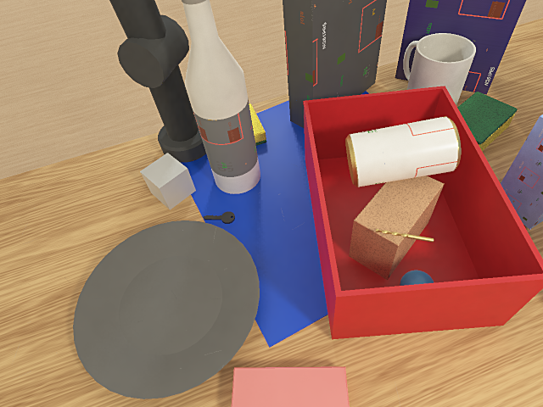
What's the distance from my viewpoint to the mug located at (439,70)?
about 59.2 cm
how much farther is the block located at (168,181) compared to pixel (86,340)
about 10.2 cm
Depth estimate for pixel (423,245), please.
about 51.4 cm
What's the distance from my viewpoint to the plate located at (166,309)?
about 48.9 cm
